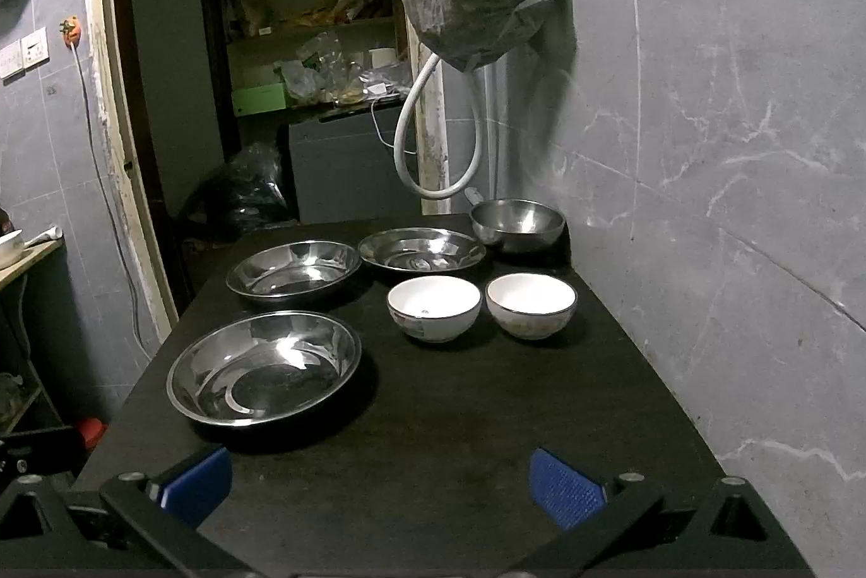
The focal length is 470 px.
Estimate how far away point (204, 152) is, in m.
1.964
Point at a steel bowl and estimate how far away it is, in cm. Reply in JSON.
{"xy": [264, 369], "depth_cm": 40.6}
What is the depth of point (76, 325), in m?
1.138
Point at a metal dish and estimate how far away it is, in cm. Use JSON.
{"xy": [401, 249], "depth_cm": 62.1}
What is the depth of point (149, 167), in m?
1.052
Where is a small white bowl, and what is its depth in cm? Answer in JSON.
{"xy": [548, 311], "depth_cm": 39.1}
